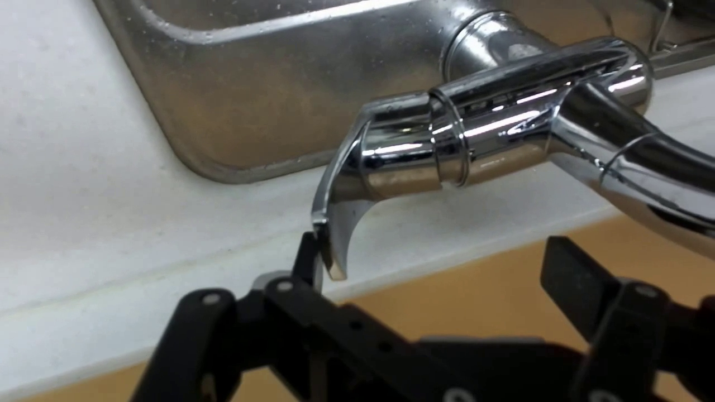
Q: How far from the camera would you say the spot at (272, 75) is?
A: 21.5 cm
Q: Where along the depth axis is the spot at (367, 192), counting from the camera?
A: 19.4 cm
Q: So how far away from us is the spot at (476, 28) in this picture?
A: 22.6 cm
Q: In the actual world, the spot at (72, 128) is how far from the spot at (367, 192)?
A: 14.0 cm
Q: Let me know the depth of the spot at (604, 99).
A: 17.3 cm
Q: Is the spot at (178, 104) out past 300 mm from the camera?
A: no
